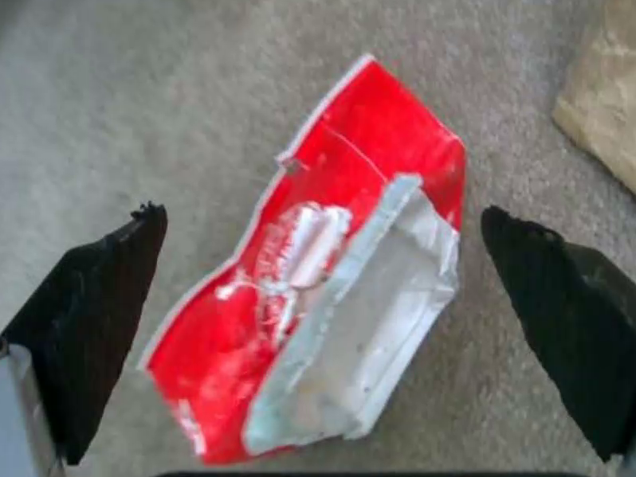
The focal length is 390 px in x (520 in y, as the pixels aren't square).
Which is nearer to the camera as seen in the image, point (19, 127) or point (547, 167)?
point (547, 167)

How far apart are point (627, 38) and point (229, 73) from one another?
7.58 inches

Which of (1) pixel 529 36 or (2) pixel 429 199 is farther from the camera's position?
(1) pixel 529 36

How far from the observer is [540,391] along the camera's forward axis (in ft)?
0.55

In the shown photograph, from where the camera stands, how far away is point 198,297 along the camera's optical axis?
182 millimetres

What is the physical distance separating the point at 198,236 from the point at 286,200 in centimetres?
6.6

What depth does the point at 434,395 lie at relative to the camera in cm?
17.5

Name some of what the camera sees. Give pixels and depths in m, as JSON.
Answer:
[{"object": "red-white packet", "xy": [316, 267], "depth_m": 0.165}]

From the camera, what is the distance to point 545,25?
20.0cm

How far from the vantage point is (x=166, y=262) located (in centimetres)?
21.7

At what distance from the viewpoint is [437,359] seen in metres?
0.18

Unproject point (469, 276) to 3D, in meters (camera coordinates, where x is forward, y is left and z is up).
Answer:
(0.183, -0.069, -0.013)

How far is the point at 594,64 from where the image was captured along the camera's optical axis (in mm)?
167

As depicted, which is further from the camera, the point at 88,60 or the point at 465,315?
the point at 88,60

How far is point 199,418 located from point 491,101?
177 millimetres

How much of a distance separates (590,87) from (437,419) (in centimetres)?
12.5

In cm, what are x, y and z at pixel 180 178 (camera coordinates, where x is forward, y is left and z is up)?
(22.7, 8.3, 2.7)

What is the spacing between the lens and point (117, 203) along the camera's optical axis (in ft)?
0.77
